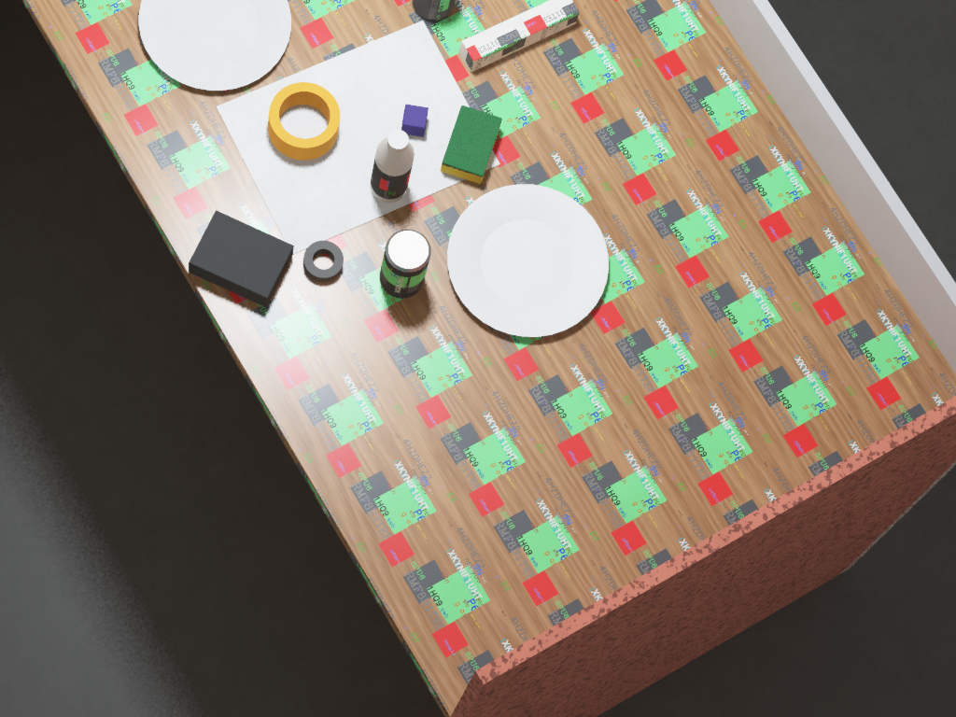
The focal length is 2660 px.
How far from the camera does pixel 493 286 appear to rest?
12.954 ft

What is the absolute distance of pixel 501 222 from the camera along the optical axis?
13.058 feet

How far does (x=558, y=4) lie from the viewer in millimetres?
4062

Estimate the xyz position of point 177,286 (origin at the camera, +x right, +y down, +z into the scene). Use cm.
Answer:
(-55.0, -13.3, 488.2)

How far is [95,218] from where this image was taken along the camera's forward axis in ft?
16.092

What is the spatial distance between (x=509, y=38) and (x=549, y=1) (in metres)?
0.090

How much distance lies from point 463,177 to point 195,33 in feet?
1.516

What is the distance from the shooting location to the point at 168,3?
13.218 ft

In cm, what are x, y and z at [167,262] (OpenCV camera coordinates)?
(-57.1, -17.6, 489.4)

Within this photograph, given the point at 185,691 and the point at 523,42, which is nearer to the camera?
the point at 523,42

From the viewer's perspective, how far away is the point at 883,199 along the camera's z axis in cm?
392.0

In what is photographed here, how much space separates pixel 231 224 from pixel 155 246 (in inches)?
40.75

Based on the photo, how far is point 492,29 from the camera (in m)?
4.036

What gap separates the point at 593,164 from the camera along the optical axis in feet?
13.227

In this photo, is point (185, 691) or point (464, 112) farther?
point (185, 691)

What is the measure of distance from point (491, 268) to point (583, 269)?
0.138 m
